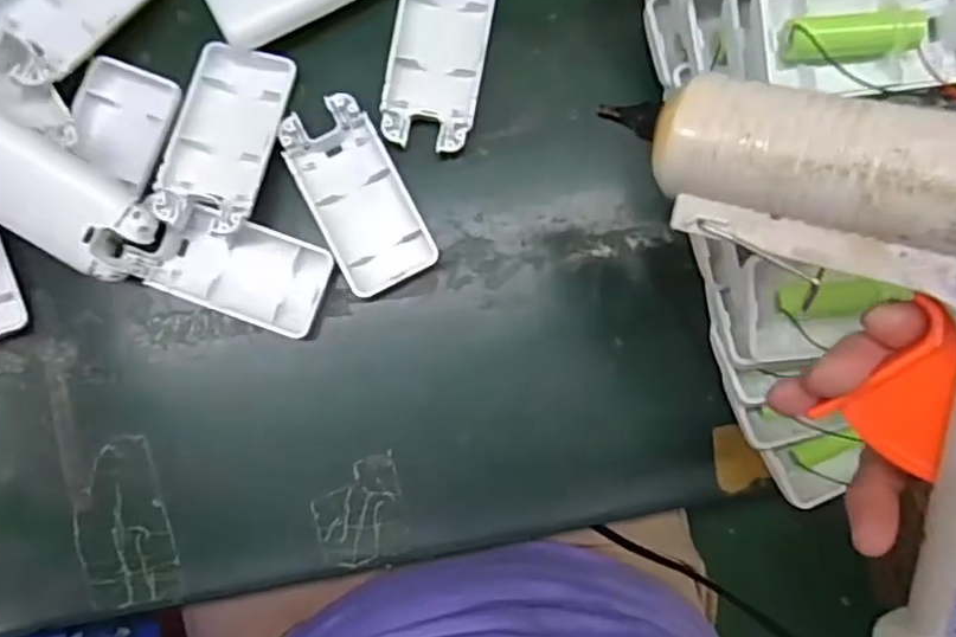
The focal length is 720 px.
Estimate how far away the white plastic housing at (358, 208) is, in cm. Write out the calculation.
Edge pixels: (291, 113), (384, 292)
Physical size ≈ 9.8 cm
Size in pixels = √((384 − 291)² + (292 − 113)²) = 202 px
Depth = focal length × physical size / size in pixels = 720 × 9.8 / 202 = 34.9 cm
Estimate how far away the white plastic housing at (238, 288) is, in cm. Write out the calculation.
Edge pixels: (143, 268), (312, 329)
Physical size ≈ 8.7 cm
Size in pixels = √((312 − 143)² + (329 − 268)²) = 180 px
Depth = focal length × physical size / size in pixels = 720 × 8.7 / 180 = 34.8 cm
